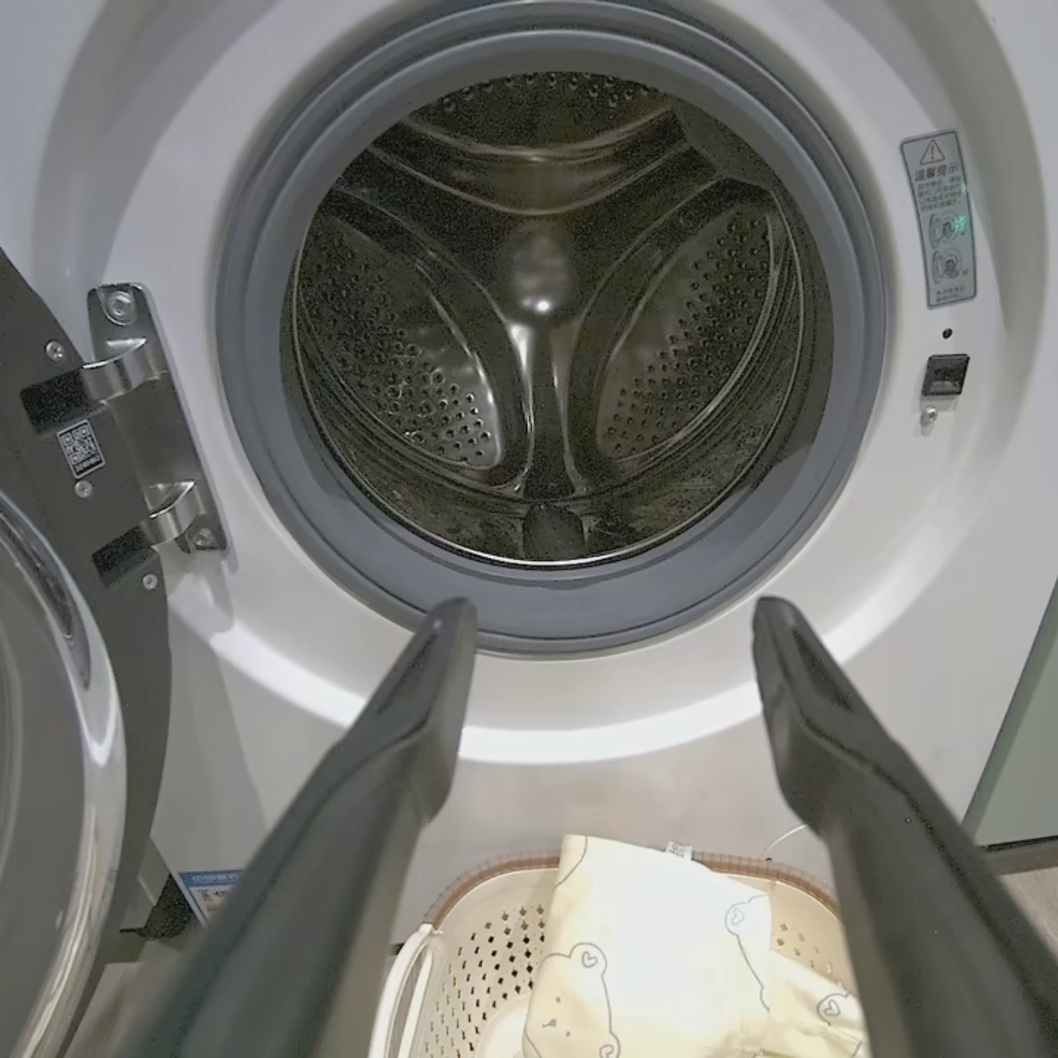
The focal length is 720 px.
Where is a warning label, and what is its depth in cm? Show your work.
Location: (935, 159)
Edge pixels: (929, 135), (957, 302)
Size in the image = √((957 - 929)² + (302 - 135)²) = 169 px
True size ≈ 8.0 cm
Depth = focal length · true size / size in the image = 720 · 8.0 / 169 = 34.1 cm
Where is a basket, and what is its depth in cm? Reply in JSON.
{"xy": [451, 1011], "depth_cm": 48.0}
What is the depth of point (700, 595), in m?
0.44
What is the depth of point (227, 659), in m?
0.41
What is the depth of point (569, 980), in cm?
43.9
